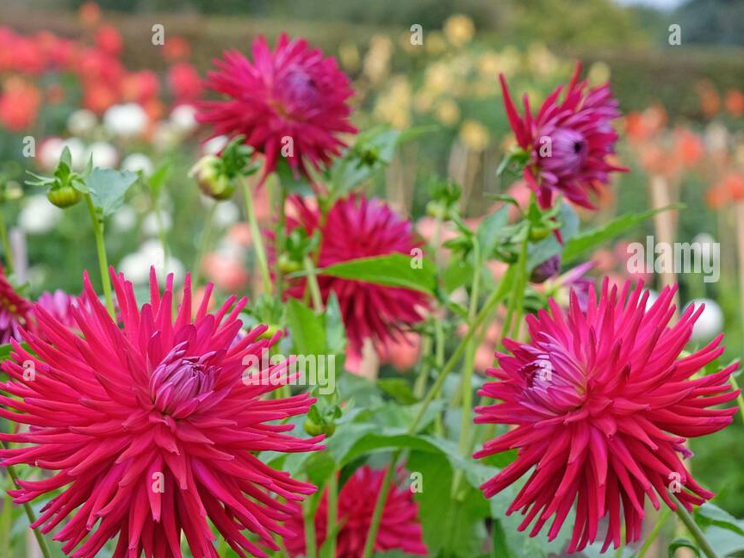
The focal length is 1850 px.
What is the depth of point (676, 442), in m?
0.86
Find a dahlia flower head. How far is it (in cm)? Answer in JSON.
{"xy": [151, 431], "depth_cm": 82.9}
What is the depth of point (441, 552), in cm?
107.1
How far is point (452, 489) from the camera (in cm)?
108.7
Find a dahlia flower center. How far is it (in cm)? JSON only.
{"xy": [182, 383], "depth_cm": 81.7}
